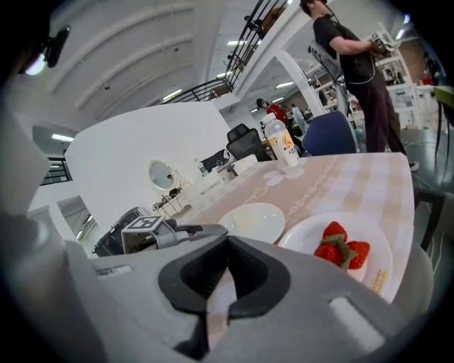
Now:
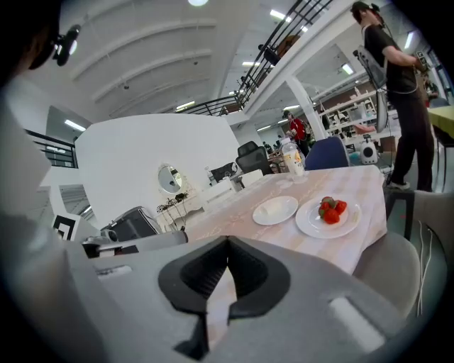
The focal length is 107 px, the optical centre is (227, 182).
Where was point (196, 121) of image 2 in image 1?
[184, 109]
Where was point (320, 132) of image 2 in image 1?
[318, 109]
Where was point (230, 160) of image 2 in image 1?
[221, 147]
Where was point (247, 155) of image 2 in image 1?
[238, 140]
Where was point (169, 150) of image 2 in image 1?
[156, 145]
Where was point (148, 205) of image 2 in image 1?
[144, 204]
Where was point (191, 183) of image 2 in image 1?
[184, 177]
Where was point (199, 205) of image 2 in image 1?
[194, 198]
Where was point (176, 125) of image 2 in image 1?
[160, 117]
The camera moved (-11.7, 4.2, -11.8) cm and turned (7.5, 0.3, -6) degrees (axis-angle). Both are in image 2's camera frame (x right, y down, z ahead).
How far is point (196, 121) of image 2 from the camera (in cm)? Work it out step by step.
Match in image 1: (184, 109)
Lens distortion: too large to triangulate
Depth by eye ≈ 214.2 cm
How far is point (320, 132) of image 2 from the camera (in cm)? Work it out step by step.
Match in image 1: (318, 109)
Lens distortion: too large to triangulate
Depth by eye ≈ 189.8 cm
